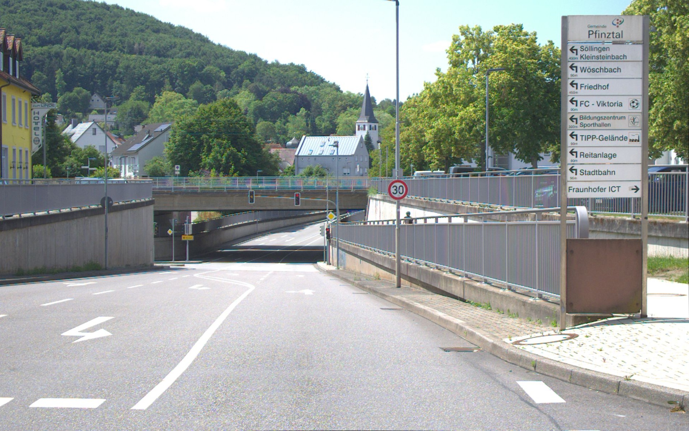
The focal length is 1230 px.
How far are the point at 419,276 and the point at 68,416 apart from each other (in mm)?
26827

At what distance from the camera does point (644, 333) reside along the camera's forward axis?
1379 centimetres

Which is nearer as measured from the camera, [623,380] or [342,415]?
[342,415]

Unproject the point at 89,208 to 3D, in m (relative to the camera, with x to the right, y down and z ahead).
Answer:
(-11.13, -0.12, 54.24)

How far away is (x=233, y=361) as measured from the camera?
13354mm

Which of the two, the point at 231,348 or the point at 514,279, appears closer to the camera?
the point at 231,348

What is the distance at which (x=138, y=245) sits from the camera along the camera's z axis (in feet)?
227

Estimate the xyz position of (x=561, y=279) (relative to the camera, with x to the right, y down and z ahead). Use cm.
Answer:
(298, 92, 1675)

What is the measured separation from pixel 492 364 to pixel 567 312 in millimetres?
2486

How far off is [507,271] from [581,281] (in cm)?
651

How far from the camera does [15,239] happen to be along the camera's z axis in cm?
3963

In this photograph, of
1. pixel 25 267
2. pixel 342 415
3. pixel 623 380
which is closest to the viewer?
pixel 342 415

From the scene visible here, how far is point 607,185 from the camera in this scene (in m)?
14.6

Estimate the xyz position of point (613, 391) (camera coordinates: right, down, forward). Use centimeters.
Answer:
(237, 157, 1077)

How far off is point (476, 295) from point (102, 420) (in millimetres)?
14923

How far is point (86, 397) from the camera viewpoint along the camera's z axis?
10.3 meters

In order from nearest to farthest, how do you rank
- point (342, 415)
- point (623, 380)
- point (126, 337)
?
point (342, 415) < point (623, 380) < point (126, 337)

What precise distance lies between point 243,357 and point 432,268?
17890mm

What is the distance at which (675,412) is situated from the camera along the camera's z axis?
976cm

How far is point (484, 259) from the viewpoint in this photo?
2367cm

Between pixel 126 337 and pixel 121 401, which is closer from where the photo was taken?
pixel 121 401

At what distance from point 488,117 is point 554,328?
34.9 m

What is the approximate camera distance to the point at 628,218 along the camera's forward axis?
31.3 meters
